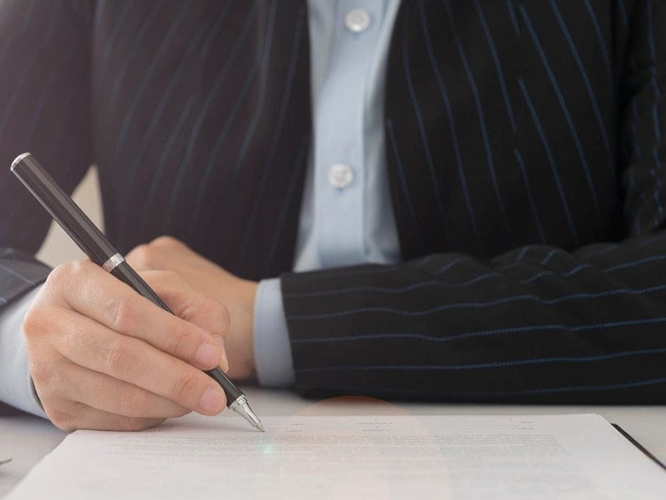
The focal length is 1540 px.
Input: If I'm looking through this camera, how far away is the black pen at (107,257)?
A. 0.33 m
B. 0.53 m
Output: B.
